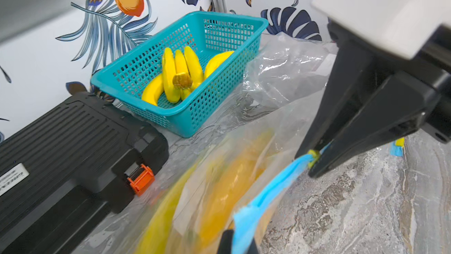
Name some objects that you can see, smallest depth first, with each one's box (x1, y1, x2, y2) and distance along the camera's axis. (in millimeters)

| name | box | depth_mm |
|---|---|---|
| clear plastic bag | [243, 33, 338, 109] | 447 |
| yellow banana | [173, 50, 192, 90] | 459 |
| yellow banana | [162, 48, 181, 103] | 513 |
| yellow banana | [205, 51, 233, 78] | 525 |
| yellow banana | [141, 74, 164, 106] | 537 |
| yellow banana | [184, 46, 204, 90] | 560 |
| teal plastic basket | [91, 11, 268, 137] | 684 |

